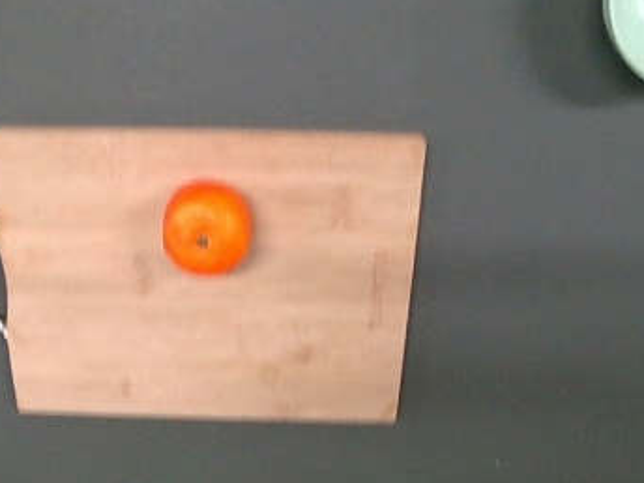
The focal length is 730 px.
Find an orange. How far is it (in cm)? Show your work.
Position in the image: (206, 221)
Endpoints: (207, 180), (207, 274)
Apparent size = 274 - 180 = 94 px
Real size ≈ 6.6 cm
Distance from the camera = focal length · real size / apparent size = 730 · 6.6 / 94 = 51.3 cm
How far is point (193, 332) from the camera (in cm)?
59.6
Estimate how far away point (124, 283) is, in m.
0.581
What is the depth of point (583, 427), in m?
0.634
